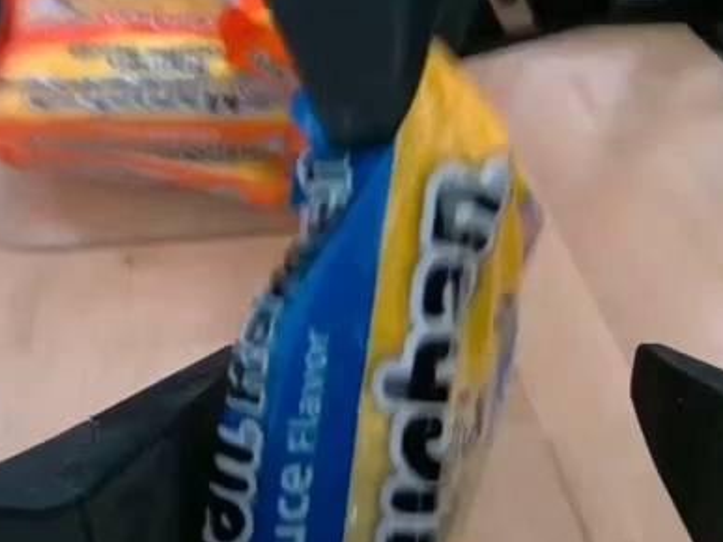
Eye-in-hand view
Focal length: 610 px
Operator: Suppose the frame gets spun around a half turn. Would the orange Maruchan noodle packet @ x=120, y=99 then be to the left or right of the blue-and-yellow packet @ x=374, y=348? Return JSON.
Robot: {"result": "right"}
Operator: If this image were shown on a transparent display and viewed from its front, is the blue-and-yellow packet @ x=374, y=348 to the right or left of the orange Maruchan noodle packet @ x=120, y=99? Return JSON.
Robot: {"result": "right"}
